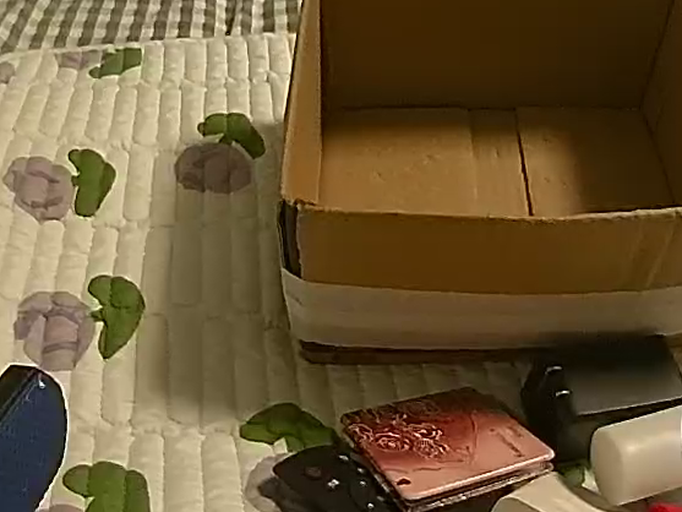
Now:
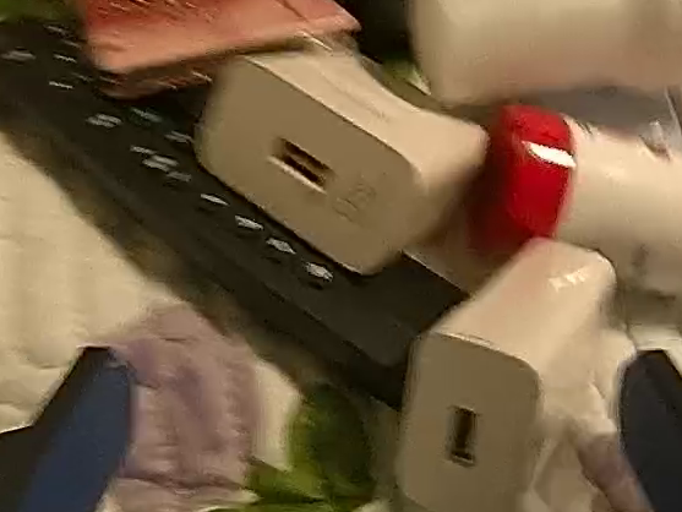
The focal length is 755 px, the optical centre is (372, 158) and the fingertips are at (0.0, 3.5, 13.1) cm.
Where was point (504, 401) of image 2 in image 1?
out of view
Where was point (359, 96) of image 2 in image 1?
[572, 511]
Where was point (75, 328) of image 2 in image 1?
out of view
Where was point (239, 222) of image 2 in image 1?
out of view
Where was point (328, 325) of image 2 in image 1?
out of view
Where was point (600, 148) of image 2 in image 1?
out of view
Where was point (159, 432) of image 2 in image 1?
out of view
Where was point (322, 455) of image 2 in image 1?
out of view
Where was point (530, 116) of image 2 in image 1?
[672, 510]
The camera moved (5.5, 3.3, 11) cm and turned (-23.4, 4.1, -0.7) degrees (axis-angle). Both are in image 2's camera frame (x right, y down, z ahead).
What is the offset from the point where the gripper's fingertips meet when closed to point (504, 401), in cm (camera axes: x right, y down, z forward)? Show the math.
Match in image 1: out of view, so can't triangulate
Depth ≈ 12.6 cm
Right of the camera ≈ 2.3 cm
Down from the camera ≈ 4.2 cm
Offset = (right, down, depth) - fingertips = (2.3, 4.2, 12.6) - (0.0, 3.5, 13.1) = (2.3, 0.7, -0.5) cm
Between the fingers? maybe
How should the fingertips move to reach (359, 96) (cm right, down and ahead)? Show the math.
Match in image 1: (572, 511)
Lens distortion: too large to triangulate
Depth ≈ 16.5 cm
Right of the camera = (x - centre x) × depth / focal length = (359 - 372) × 16.5 / 755 = -0.3 cm
Down from the camera = (y - centre y) × depth / focal length = (96 - 158) × 16.5 / 755 = -1.4 cm
Offset = (right, down, depth) - fingertips = (-0.3, -1.4, 16.5) - (0.0, 3.5, 13.1) = (-0.3, -4.9, 3.4) cm
Between the fingers? no
